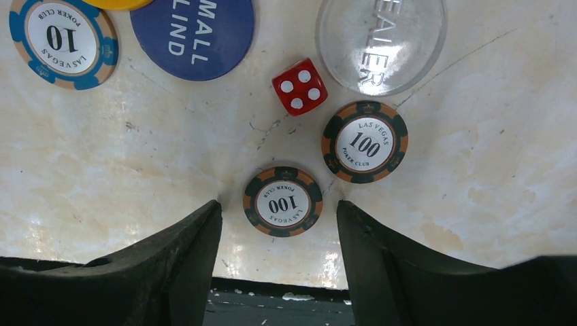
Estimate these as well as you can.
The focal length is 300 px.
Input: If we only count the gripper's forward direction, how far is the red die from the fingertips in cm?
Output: Approx. 1.4 cm.
